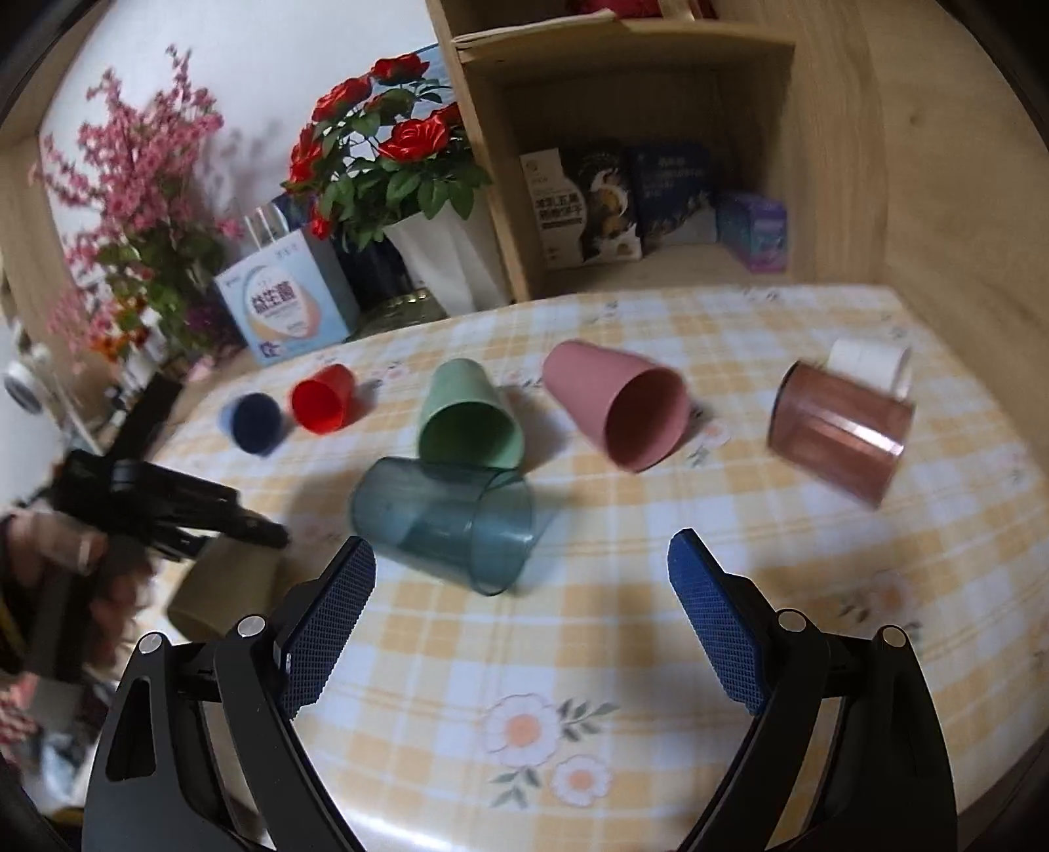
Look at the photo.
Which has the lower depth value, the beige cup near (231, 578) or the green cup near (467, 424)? the beige cup
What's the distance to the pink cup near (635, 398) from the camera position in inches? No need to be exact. 11 inches
